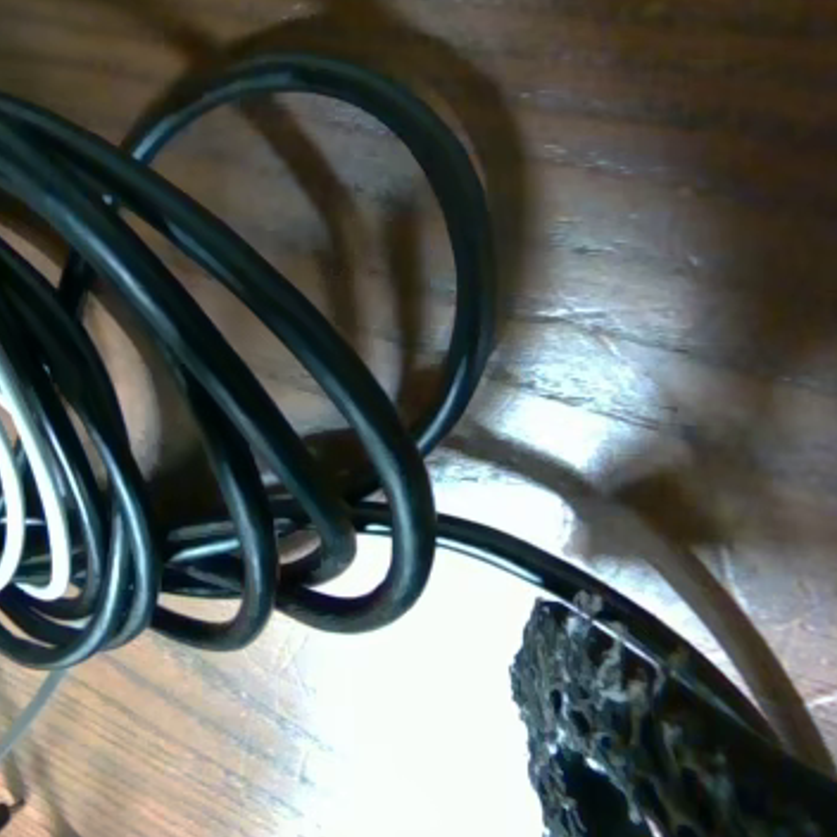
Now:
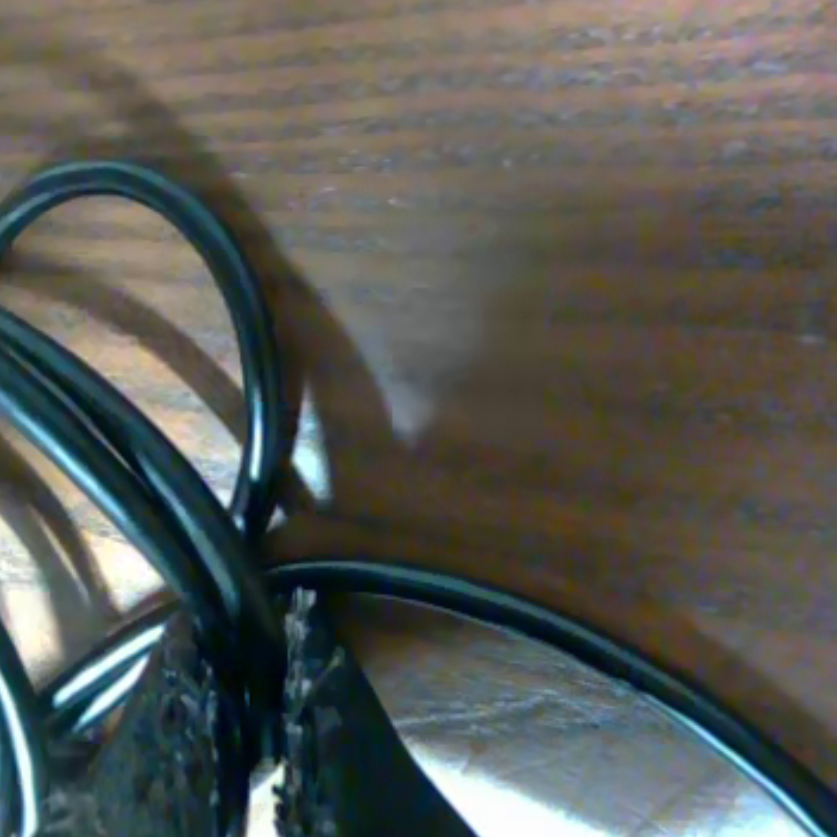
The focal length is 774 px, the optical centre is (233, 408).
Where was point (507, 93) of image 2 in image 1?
out of view
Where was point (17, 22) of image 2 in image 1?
out of view
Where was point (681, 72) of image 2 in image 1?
out of view
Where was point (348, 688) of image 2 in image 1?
on the gripper
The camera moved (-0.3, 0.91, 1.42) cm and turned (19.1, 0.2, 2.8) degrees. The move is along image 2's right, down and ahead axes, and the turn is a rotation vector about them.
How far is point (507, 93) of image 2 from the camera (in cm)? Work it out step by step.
Match in image 1: out of view, so can't triangulate
Depth ≈ 7.5 cm
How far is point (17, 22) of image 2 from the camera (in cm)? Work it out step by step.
Match in image 1: out of view, so can't triangulate
Depth ≈ 10.1 cm
